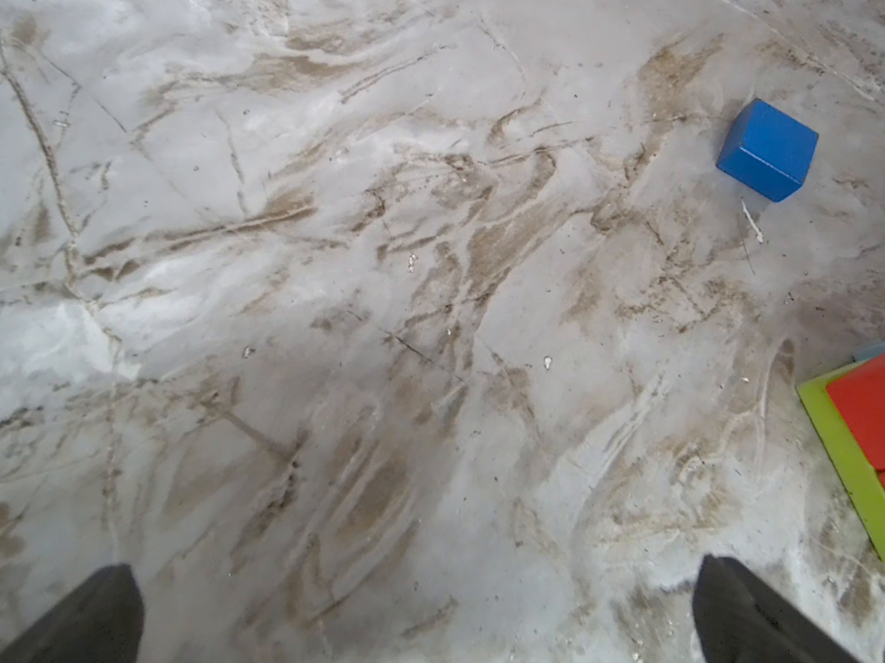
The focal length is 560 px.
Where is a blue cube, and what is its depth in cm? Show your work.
Location: (767, 152)
Edge pixels: (730, 129), (806, 173)
Apparent size = √((806 - 730)² + (173 - 129)²) = 88 px
Physical size ≈ 3.4 cm
Depth = focal length × physical size / apparent size = 560 × 3.4 / 88 = 21.6 cm
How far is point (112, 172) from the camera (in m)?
0.203
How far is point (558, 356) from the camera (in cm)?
20.3
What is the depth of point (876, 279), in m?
0.235
